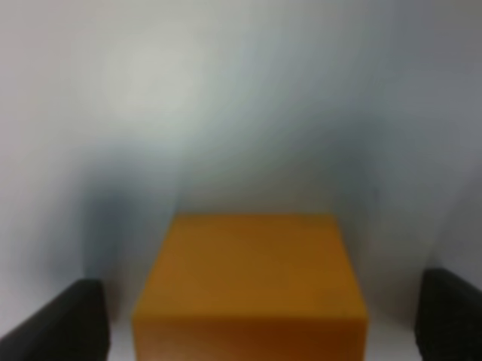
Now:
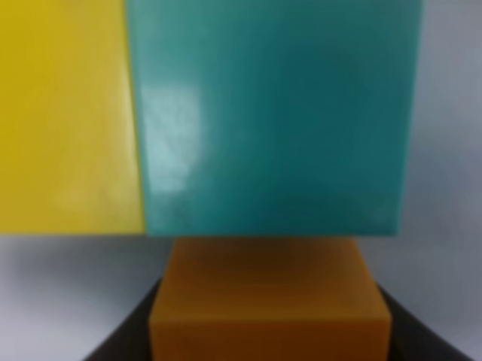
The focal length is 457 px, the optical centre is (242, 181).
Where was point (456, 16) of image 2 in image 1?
out of view
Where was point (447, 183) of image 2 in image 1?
out of view
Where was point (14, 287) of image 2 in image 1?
out of view
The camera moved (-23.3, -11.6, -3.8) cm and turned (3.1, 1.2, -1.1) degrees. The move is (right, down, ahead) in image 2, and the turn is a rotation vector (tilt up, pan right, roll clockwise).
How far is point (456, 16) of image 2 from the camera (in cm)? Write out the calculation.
Match in image 1: out of view, so can't triangulate
Depth ≈ 11.7 cm
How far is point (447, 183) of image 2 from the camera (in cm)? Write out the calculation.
Match in image 1: out of view, so can't triangulate
Depth ≈ 12.8 cm
